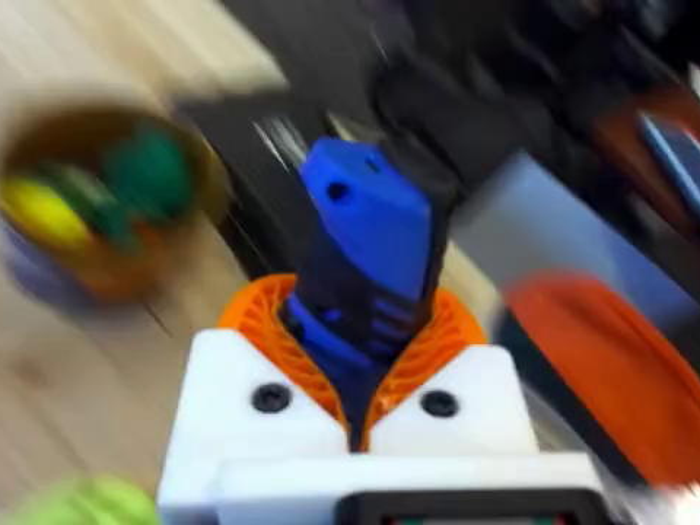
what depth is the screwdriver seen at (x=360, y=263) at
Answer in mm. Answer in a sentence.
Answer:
The distance between the lens and the screwdriver seen at (x=360, y=263) is 144mm.
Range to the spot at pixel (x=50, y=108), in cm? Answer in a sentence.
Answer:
The camera sees the spot at pixel (x=50, y=108) at a depth of 34.2cm.
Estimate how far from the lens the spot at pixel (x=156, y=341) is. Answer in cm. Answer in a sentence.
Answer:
The camera is separated from the spot at pixel (x=156, y=341) by 38.3cm.
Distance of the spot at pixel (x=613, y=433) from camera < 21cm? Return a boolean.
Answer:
false
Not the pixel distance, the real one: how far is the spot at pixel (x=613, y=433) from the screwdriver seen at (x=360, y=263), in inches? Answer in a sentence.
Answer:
Measured point to point, the spot at pixel (x=613, y=433) and the screwdriver seen at (x=360, y=263) are 15.2in apart.
